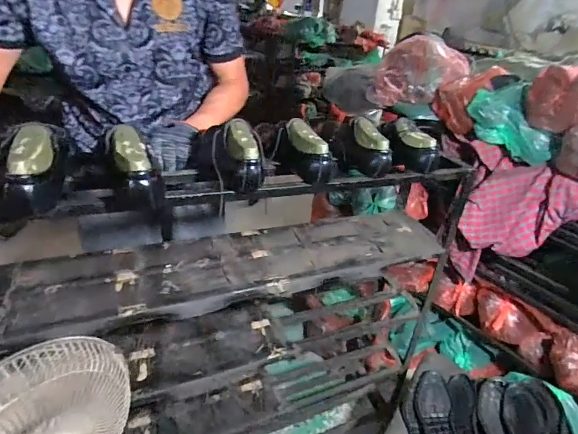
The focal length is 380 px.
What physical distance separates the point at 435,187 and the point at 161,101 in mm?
1020

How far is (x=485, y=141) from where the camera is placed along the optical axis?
3.684ft

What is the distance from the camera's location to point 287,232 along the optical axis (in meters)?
1.02

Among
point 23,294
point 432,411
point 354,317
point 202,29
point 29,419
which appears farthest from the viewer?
point 354,317

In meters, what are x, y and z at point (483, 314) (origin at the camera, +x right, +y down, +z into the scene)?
(0.743, 0.374, 1.422)

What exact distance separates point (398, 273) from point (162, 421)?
1.03 meters

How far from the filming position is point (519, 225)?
1.14 m

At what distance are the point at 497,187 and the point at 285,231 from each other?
0.69 meters

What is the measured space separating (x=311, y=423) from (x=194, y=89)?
1.18 meters

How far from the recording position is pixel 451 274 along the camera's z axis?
1.46m

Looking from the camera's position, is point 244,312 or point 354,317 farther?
point 354,317

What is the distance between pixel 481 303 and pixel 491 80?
0.81 m

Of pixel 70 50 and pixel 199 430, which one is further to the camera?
pixel 199 430

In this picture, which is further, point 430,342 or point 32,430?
point 430,342

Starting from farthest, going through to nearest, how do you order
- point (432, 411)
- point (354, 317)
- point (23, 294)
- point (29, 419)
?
point (354, 317) > point (432, 411) > point (23, 294) > point (29, 419)

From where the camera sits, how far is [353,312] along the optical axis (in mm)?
1542

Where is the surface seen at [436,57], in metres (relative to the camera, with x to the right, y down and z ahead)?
(0.537, -0.580, 1.366)

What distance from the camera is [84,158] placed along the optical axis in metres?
0.96

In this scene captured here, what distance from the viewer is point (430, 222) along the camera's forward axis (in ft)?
5.04

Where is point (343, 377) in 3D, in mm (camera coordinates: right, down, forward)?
(219, 636, 1511)

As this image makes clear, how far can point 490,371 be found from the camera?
1503mm

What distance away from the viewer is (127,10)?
79.0cm

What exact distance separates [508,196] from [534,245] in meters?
0.17
